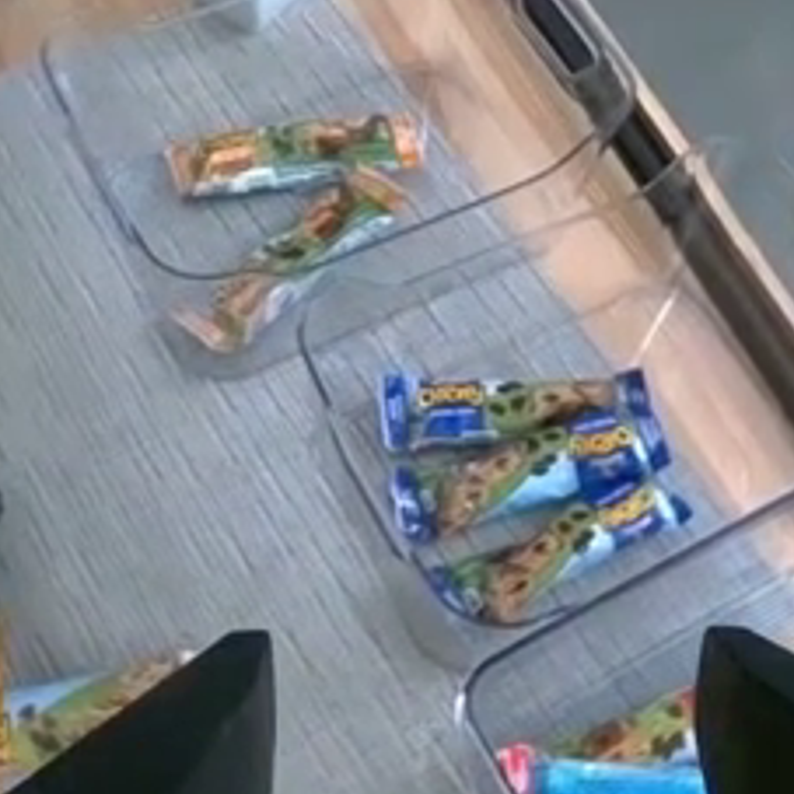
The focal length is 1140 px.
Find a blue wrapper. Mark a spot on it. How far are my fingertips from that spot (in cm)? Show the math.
Where the fingertips would meet: at (489, 673), depth ≈ 10.9 cm
Blue wrapper: at (589, 456), depth ≈ 55.8 cm
Ahead = object depth - fingertip depth = 55.8 - 10.9 = 44.9 cm
Right of the fingertips ≈ 9.3 cm
Down from the fingertips ≈ -3.0 cm
Total distance = √(ahead² + right² + down²) = √(44.9² + 9.3² + (-3.0)²) = 46.0 cm
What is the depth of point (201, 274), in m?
0.61
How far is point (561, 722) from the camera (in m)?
0.51
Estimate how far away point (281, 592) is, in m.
0.54
